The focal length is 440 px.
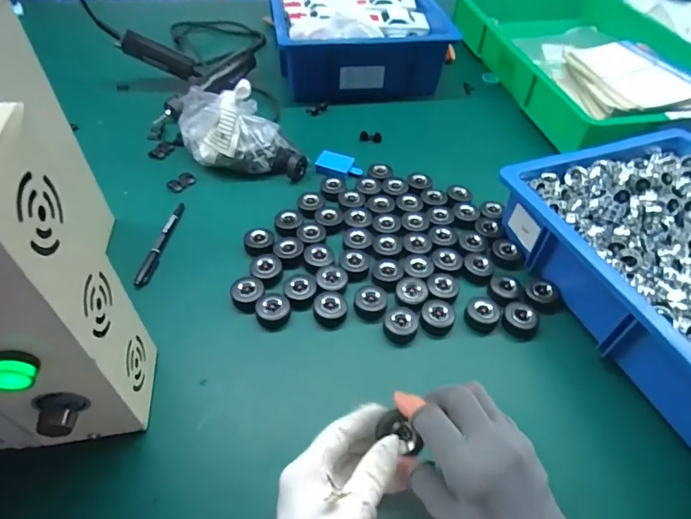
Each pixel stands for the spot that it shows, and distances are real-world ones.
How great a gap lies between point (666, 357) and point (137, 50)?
847 millimetres

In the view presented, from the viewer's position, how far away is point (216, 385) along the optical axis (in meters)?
0.430

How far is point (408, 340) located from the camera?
0.477 meters

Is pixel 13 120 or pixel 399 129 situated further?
pixel 399 129

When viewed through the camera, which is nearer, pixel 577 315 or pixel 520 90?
pixel 577 315

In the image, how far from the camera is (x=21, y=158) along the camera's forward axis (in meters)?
0.238

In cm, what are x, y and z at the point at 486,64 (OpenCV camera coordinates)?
(28.7, -39.8, 88.9)

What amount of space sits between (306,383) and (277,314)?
0.268 ft

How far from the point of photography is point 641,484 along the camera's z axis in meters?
0.421

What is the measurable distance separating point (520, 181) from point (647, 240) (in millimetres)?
160

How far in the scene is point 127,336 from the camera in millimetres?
370

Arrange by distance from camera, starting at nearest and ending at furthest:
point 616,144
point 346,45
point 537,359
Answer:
point 537,359 < point 616,144 < point 346,45

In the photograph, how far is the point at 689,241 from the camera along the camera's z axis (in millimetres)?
500

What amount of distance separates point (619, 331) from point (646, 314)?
43 millimetres

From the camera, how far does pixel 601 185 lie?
1.737 feet

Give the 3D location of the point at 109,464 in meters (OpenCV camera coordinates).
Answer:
(-0.206, 0.179, 0.381)

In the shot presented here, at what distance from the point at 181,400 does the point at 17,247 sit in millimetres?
236

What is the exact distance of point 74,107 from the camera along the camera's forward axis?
2.345 ft

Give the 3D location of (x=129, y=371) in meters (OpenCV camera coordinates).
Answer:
(-0.184, 0.095, 0.372)

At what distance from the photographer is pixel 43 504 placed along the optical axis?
0.358 meters

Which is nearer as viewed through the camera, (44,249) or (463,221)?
(44,249)

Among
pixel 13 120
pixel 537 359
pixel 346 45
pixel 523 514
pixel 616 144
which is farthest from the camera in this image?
pixel 346 45

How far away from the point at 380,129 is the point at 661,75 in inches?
17.96
